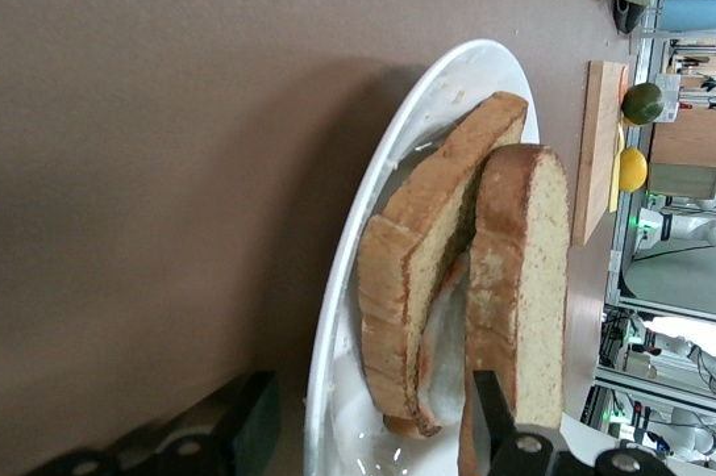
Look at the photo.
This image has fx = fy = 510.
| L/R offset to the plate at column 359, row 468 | 0.008 m left |
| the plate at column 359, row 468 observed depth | 0.195 m |
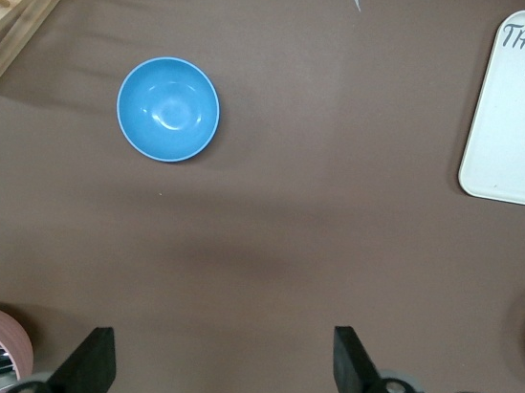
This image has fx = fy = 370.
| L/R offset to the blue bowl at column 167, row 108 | 0.105 m left |
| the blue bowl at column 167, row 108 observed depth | 0.525 m |
